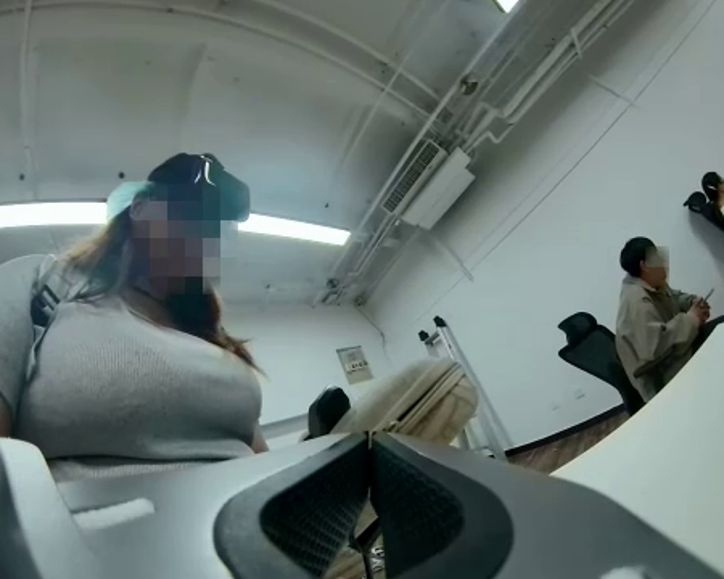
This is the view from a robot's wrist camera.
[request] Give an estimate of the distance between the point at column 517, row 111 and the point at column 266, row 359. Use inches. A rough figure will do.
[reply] Estimated: 144 inches.
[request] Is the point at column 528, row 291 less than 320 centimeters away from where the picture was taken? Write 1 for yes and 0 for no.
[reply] 1
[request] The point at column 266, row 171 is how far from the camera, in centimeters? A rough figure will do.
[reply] The camera is 219 centimeters from the point at column 266, row 171.
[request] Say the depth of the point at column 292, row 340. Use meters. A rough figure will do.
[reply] I'd estimate 2.97 meters.
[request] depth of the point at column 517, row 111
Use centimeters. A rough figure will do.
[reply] It's 177 centimeters away.
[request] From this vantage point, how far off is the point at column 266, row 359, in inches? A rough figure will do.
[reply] Looks like 104 inches.
